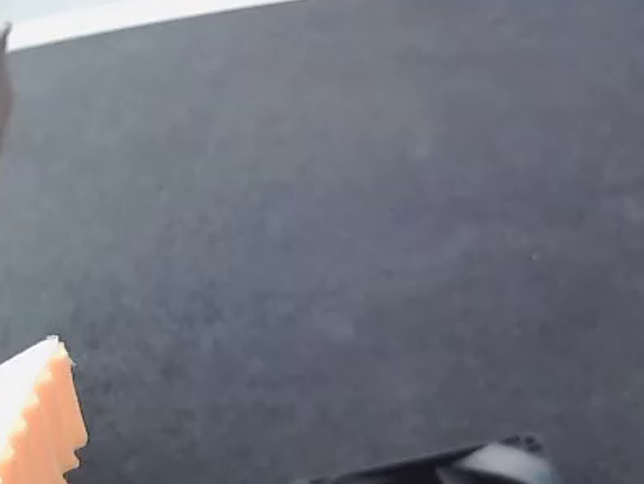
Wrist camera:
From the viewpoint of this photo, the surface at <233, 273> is 49.9 cm away.
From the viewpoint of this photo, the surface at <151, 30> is 95.3 cm away.
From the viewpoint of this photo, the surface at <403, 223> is 51.5 cm away.
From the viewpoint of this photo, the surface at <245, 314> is 46.3 cm away.
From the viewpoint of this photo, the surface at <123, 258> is 53.3 cm away.
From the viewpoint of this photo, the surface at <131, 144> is 68.0 cm away.
